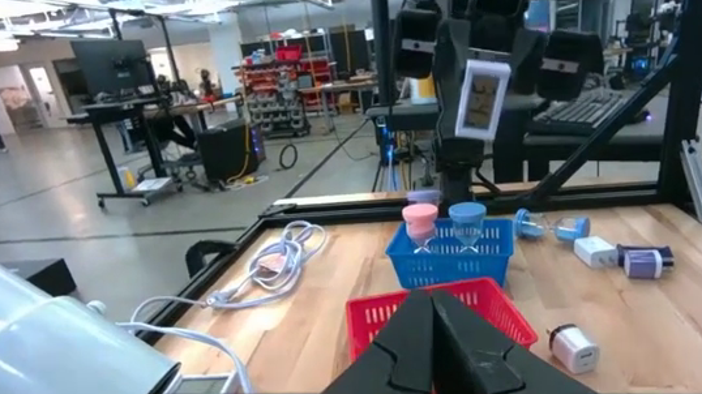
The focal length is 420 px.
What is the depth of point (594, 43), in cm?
38.7
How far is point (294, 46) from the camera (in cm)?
475.7
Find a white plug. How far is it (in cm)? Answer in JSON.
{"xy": [594, 249], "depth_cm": 54.0}
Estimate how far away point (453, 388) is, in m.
0.08
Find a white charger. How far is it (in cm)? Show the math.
Position in the image: (574, 350)
Edge pixels: (555, 330), (593, 368)
Span in the image = √((593 - 555)² + (368 - 330)²) = 54 px
True span ≈ 4.5 cm
Distance from the camera = focal length × true span / span in the image = 420 × 4.5 / 54 = 35.0 cm
